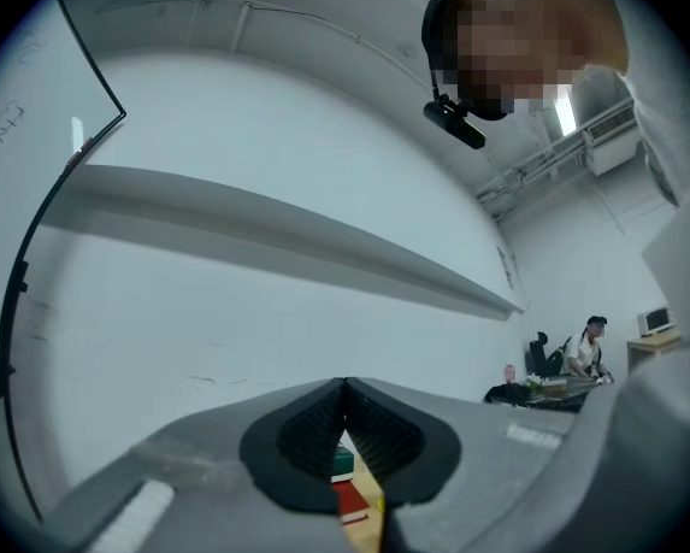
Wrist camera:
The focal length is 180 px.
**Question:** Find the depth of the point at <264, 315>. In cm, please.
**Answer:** About 50.2cm.

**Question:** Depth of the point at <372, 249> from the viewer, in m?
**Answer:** 0.712m or so.

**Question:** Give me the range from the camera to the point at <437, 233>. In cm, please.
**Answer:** Close to 91.3cm.

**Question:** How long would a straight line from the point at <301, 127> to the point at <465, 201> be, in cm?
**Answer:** Just about 168.7cm.

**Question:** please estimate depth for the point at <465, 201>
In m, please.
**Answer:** Estimated at 1.593m.

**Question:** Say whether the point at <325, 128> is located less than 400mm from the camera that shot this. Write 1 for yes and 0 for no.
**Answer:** 0

